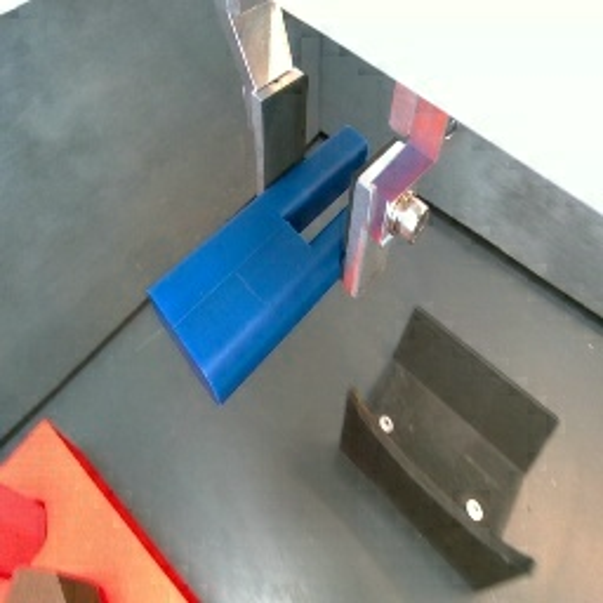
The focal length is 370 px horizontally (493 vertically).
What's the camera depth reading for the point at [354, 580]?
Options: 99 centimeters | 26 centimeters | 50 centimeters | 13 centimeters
26 centimeters
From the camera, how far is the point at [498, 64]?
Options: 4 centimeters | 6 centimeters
6 centimeters
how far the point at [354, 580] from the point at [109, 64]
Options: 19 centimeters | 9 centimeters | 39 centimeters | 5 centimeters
39 centimeters
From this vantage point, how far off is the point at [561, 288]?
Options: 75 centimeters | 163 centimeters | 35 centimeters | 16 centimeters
35 centimeters
